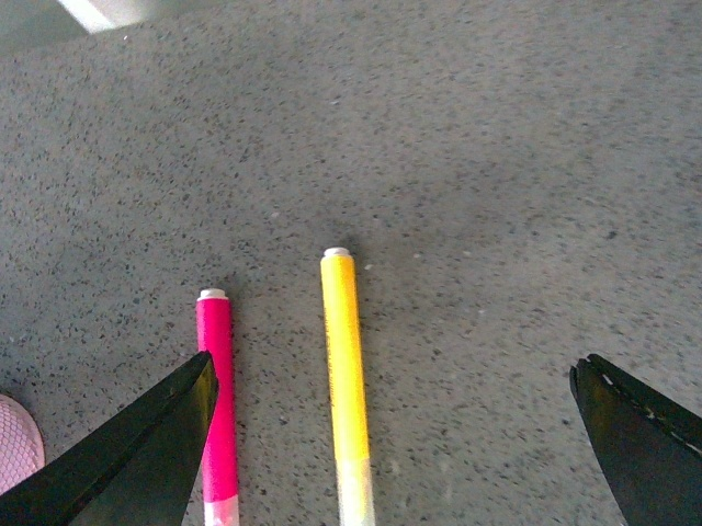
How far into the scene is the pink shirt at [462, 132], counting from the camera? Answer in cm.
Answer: I can't find the pink shirt in this picture.
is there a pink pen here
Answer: yes
